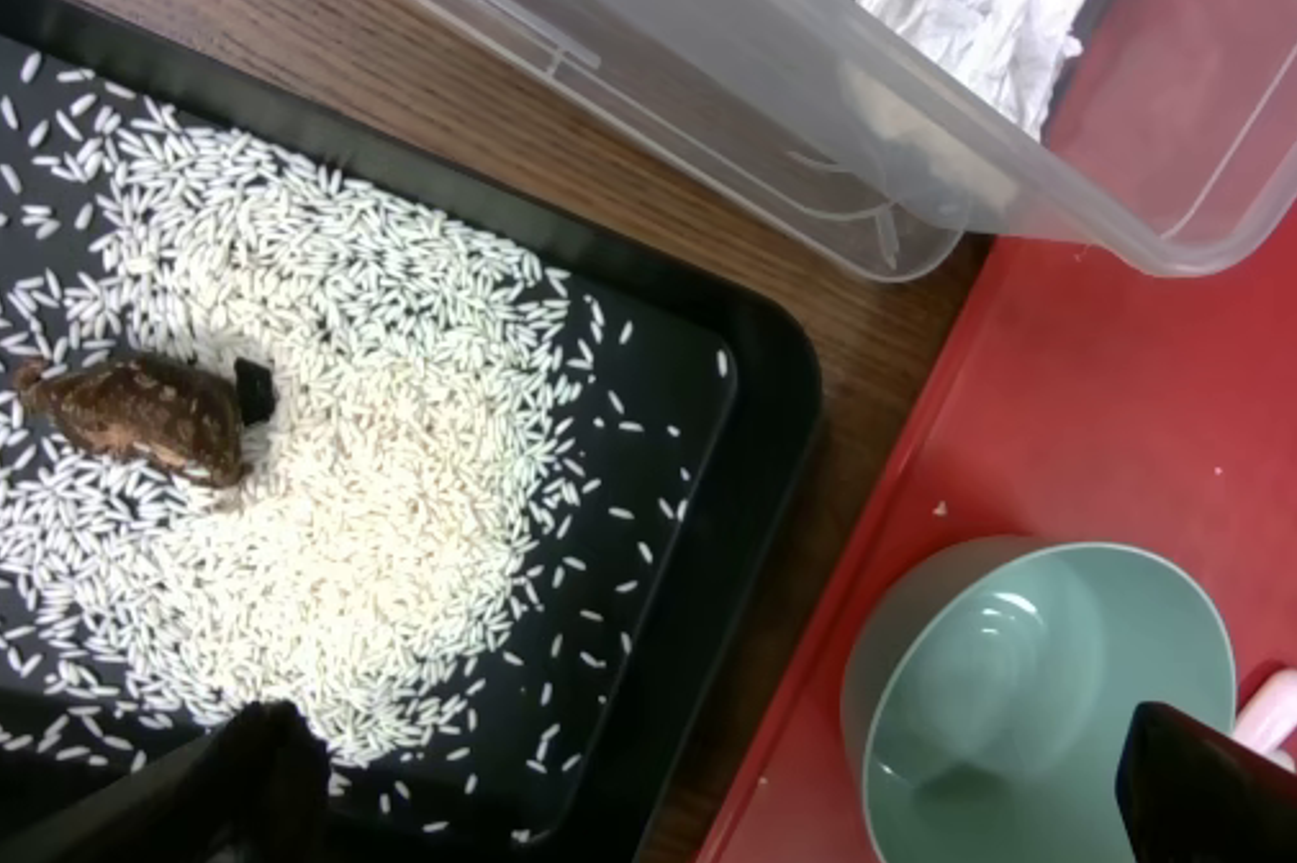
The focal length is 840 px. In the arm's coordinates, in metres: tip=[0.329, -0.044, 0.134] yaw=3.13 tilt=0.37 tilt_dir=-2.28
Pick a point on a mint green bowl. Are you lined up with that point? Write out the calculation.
Mint green bowl: at (1044, 720)
Spot straight below the gripper: (592, 486)
Error right in the picture: about 0.152 m
Error up in the picture: about -0.088 m
Picture right, in the arm's axes = (cos(yaw), sin(yaw)) = (cos(3.13), sin(3.13)) = (-1.000, 0.012)
Picture up, in the arm's axes = (-sin(yaw), cos(yaw)) = (-0.012, -1.000)
Move = error right * picture right + error up * picture up = 0.152 * (-1.000, 0.012) + (-0.088) * (-0.012, -1.000) = (-0.151, 0.090) m
Goal = tip + move = (0.329, -0.044) + (-0.151, 0.090) = (0.178, 0.046) m
Length of the move = sqrt((-0.151)^2 + 0.090^2) = 0.176 m
Lined up (within 0.02 m)? 0.176 >= 0.02, so no
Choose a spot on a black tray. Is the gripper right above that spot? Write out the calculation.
Black tray: at (761, 373)
Spot straight below the gripper: (592, 486)
Error right in the picture: about 0.047 m
Error up in the picture: about 0.032 m
Picture right, in the arm's axes = (cos(yaw), sin(yaw)) = (cos(3.13), sin(3.13)) = (-1.000, 0.012)
Picture up, in the arm's axes = (-sin(yaw), cos(yaw)) = (-0.012, -1.000)
Move = error right * picture right + error up * picture up = 0.047 * (-1.000, 0.012) + 0.032 * (-0.012, -1.000) = (-0.047, -0.031) m
Goal = tip + move = (0.329, -0.044) + (-0.047, -0.031) = (0.282, -0.075) m
Length of the move = sqrt((-0.047)^2 + (-0.031)^2) = 0.056 m
Lined up (within 0.02 m)? 0.056 >= 0.02, so no
